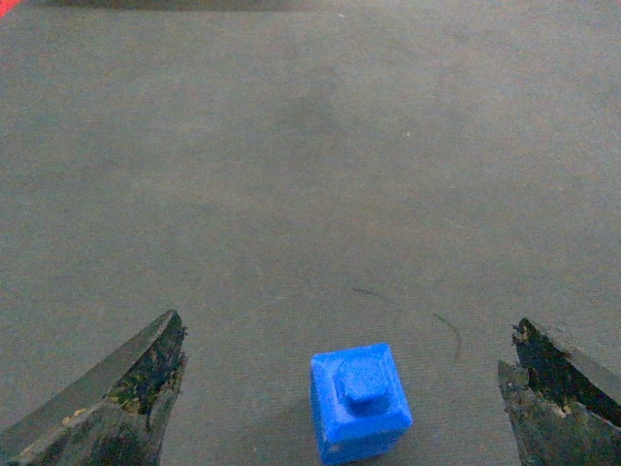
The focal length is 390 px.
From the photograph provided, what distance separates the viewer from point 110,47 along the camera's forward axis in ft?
2.164

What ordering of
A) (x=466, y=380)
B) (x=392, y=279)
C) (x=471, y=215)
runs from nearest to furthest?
1. (x=466, y=380)
2. (x=392, y=279)
3. (x=471, y=215)

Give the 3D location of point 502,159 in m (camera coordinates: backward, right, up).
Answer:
(-0.485, 0.226, 0.103)

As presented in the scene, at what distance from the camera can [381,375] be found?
0.657 feet

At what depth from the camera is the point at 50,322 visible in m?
0.310

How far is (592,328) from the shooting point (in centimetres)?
32.5

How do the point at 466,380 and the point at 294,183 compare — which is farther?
the point at 294,183

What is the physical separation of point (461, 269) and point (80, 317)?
32.7cm

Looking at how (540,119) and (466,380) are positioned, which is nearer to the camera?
(466,380)

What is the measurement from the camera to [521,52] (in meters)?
0.720

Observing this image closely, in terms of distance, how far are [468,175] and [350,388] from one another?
34.5cm

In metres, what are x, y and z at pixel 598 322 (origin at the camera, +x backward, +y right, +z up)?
(-0.329, 0.234, -0.067)

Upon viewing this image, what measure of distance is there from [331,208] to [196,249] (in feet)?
0.462

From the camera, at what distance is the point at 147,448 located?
0.083 m

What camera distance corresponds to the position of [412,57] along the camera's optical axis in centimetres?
68.4

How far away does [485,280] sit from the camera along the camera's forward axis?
13.96 inches

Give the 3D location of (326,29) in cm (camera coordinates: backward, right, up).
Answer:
(-75.1, 1.4, 41.0)

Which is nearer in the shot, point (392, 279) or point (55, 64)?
point (392, 279)

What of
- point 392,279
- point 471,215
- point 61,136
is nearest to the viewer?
point 392,279

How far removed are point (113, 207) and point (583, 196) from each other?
0.511m

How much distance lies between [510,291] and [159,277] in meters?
0.309

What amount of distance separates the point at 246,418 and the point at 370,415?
105 millimetres

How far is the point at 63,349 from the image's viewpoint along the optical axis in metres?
0.296
